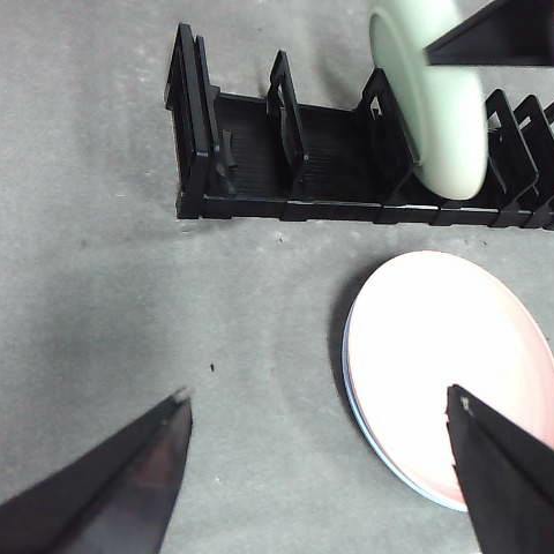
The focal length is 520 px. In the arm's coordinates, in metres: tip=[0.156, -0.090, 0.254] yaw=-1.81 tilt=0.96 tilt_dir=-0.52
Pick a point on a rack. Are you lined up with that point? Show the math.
Rack: pixel (271, 156)
Spot straight below the gripper: (176, 522)
Error right in the image ≈ 0.038 m
Error up in the image ≈ 0.287 m
Image right, in the arm's axes = (cos(yaw), sin(yaw)) = (cos(-1.81), sin(-1.81)) = (-0.237, -0.972)
Image up, in the arm's axes = (-sin(yaw), cos(yaw)) = (0.972, -0.237)
Move = error right × image right + error up × image up = 0.038 × (-0.237, -0.972) + 0.287 × (0.972, -0.237) = (0.270, -0.105) m
Target = tip + move = (0.156, -0.090) + (0.270, -0.105) = (0.426, -0.195) m
Distance to move = √(0.270² + (-0.105)²) = 0.290 m
Lined up (within 0.02 m)? 0.290 ≥ 0.02, so no
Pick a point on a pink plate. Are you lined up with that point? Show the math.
Pink plate: pixel (435, 323)
Spot straight below the gripper: (176, 522)
Error right in the image ≈ 0.194 m
Error up in the image ≈ 0.162 m
Image right, in the arm's axes = (cos(yaw), sin(yaw)) = (cos(-1.81), sin(-1.81)) = (-0.237, -0.972)
Image up, in the arm's axes = (-sin(yaw), cos(yaw)) = (0.972, -0.237)
Move = error right × image right + error up × image up = 0.194 × (-0.237, -0.972) + 0.162 × (0.972, -0.237) = (0.111, -0.227) m
Target = tip + move = (0.156, -0.090) + (0.111, -0.227) = (0.267, -0.317) m
Distance to move = √(0.111² + (-0.227)²) = 0.253 m
Lined up (within 0.02 m)? 0.253 ≥ 0.02, so no
